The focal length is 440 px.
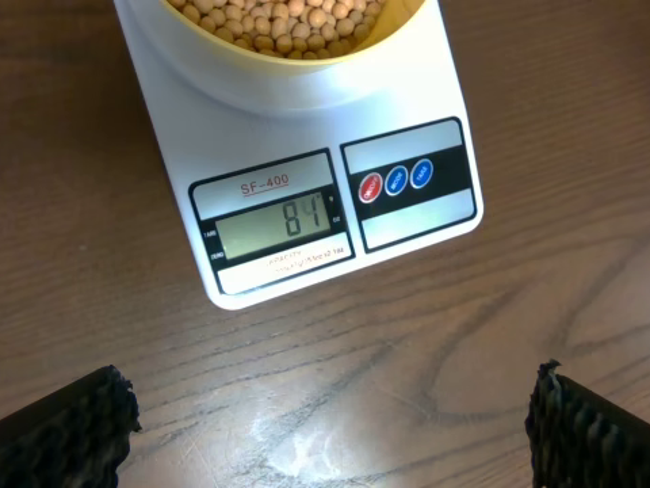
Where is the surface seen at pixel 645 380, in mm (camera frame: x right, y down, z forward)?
(215, 91, 286)

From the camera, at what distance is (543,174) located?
0.871 ft

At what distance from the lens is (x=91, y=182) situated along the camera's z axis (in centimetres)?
20.6

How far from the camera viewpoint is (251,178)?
0.202 metres

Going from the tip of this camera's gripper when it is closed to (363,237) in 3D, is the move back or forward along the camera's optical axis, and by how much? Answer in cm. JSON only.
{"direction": "forward", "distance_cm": 12.5}

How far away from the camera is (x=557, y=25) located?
0.267 metres

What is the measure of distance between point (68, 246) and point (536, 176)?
0.847 ft

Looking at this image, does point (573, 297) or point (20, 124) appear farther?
point (573, 297)

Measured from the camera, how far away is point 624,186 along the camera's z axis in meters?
0.281

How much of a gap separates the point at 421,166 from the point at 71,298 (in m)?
0.180

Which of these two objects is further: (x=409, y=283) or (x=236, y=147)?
(x=409, y=283)

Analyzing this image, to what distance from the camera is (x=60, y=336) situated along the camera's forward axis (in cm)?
20.4

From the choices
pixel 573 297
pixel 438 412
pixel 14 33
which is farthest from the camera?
pixel 573 297

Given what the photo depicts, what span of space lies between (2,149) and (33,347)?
0.090 m

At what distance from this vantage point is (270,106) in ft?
0.643

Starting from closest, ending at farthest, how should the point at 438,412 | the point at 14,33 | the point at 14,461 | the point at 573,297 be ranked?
the point at 14,461 < the point at 14,33 < the point at 438,412 < the point at 573,297

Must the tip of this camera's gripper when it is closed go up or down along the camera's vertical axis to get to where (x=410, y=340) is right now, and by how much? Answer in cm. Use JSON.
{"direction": "down", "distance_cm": 2.0}

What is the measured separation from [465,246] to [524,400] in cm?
10.3

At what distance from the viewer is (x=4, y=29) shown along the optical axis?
197 millimetres

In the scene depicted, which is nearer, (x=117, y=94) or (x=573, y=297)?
(x=117, y=94)

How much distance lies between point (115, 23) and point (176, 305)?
0.448ft

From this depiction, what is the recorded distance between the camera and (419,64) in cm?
22.0

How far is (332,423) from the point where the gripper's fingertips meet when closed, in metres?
0.153

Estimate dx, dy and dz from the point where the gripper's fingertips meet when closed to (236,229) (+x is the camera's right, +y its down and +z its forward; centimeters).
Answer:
(-4.2, -4.0, 10.8)

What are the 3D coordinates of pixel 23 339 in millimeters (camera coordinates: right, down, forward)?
(-136, 43, 200)

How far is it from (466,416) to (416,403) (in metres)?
0.034

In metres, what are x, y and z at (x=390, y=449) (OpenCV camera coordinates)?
(0.037, 0.114, 0.243)
